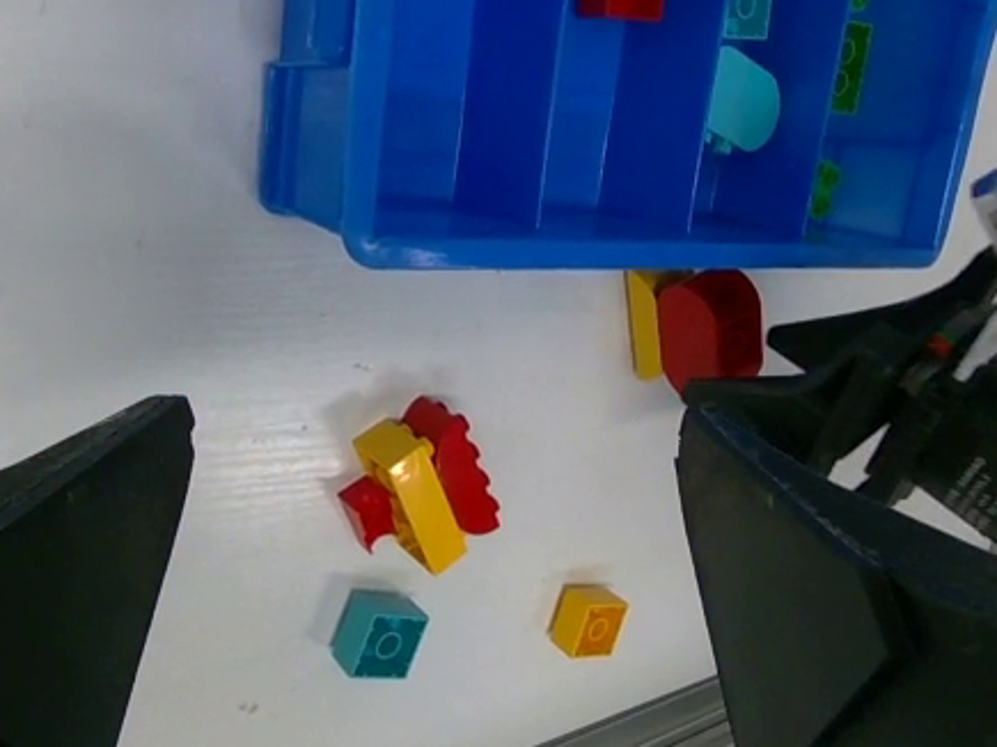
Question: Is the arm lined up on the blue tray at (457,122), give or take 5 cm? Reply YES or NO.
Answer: NO

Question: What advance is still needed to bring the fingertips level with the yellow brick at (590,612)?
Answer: about 10.6 cm

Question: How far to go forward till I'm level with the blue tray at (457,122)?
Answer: about 21.8 cm

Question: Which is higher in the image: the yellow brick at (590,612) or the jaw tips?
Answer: the jaw tips

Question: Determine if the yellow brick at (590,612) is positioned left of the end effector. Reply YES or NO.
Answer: NO

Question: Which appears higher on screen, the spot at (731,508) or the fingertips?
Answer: the fingertips

